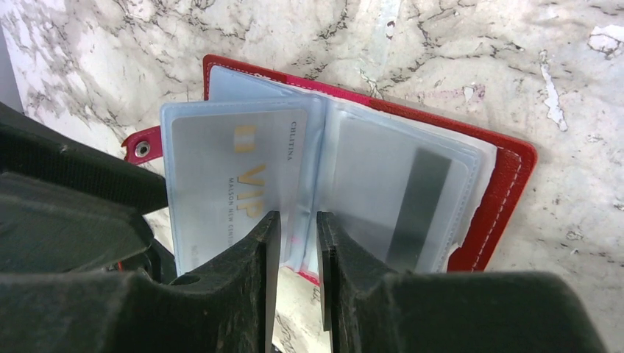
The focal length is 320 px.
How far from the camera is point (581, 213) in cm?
9.5

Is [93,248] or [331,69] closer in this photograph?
[93,248]

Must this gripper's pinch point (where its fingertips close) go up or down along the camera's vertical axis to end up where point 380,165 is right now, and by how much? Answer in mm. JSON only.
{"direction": "up", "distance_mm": 23}

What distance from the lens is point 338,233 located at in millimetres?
112

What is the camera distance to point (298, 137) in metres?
0.14

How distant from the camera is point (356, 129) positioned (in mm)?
125

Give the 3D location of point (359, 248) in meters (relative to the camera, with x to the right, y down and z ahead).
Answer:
(0.014, 0.022, 0.098)

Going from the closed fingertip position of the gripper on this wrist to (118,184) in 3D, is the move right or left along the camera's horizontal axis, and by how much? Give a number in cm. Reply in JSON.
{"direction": "left", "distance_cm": 6.5}

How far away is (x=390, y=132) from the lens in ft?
0.38

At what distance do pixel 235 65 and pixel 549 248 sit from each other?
0.511 ft

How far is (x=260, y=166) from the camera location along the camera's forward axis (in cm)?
13.0

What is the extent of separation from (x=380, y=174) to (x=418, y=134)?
2.1cm

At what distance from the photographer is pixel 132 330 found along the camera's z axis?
0.03 metres

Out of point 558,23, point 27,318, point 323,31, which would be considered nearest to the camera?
point 27,318

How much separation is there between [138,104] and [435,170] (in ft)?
0.74

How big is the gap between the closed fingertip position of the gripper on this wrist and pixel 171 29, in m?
0.14

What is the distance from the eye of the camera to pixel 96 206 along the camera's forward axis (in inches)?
3.76

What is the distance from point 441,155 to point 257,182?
7.2 centimetres

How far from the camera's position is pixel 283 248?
163mm

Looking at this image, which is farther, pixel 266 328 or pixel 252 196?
pixel 252 196

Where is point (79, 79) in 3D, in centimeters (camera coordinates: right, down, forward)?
(-22.0, -9.3, 29.5)

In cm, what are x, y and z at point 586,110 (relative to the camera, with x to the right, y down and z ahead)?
(7.6, -1.9, 8.8)

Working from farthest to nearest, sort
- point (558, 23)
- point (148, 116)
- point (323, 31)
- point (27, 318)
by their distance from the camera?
1. point (148, 116)
2. point (323, 31)
3. point (558, 23)
4. point (27, 318)

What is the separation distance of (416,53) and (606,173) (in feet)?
0.22

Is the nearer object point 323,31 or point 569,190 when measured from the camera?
point 569,190

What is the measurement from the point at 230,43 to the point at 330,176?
3.46 inches

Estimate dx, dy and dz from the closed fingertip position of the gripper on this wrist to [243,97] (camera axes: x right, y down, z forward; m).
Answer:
(-0.027, -0.057, 0.002)
